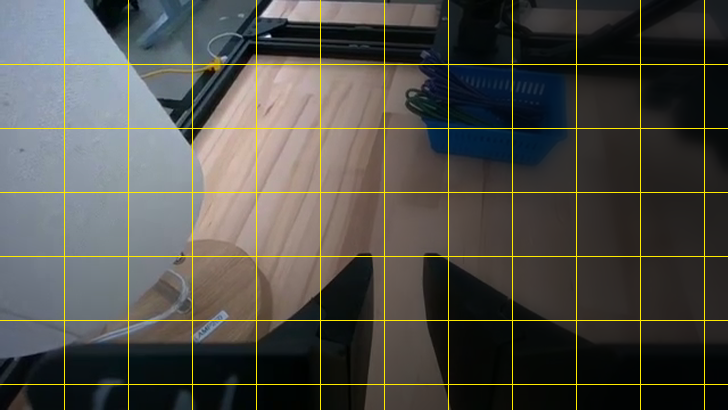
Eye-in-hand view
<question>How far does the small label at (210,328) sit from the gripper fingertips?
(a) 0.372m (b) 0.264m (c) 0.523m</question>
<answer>b</answer>
